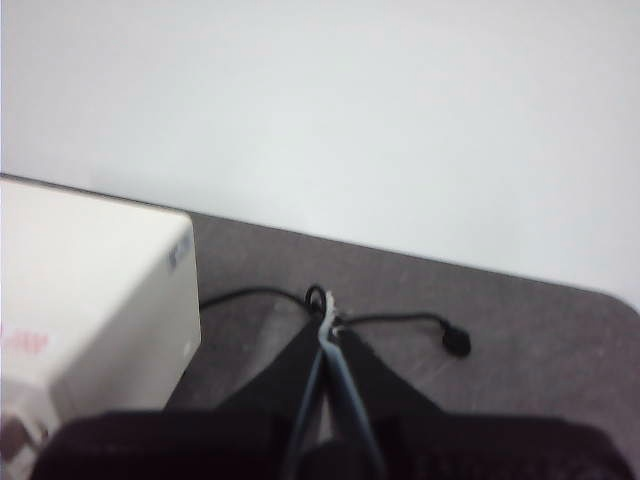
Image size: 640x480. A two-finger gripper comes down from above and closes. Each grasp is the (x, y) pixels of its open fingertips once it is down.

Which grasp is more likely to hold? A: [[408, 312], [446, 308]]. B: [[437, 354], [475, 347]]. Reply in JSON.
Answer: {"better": "B", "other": "misses"}

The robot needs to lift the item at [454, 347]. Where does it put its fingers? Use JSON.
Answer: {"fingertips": [[430, 347], [472, 341]]}

